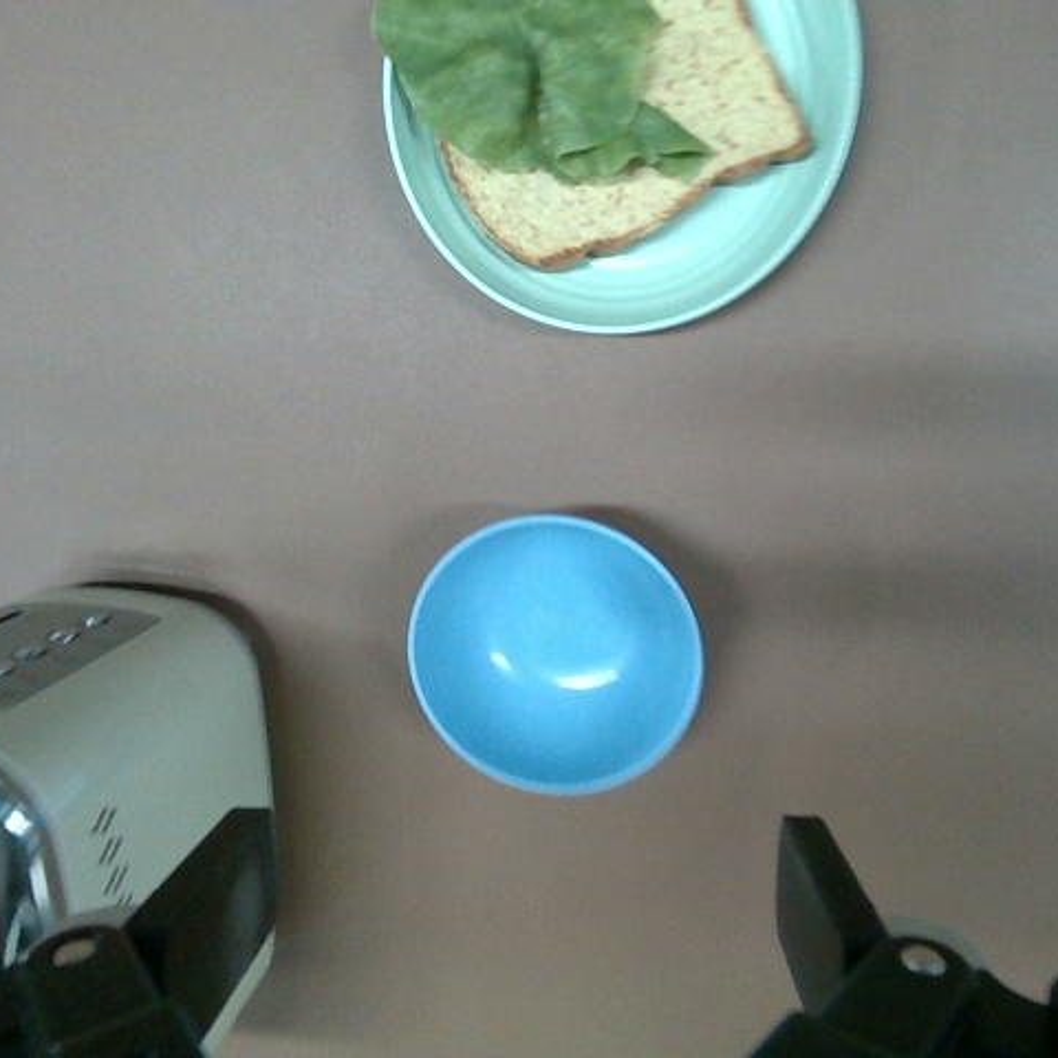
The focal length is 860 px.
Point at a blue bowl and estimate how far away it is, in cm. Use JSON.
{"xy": [554, 633], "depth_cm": 43.2}
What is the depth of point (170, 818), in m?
0.367
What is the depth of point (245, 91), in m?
0.397
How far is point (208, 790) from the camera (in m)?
0.396
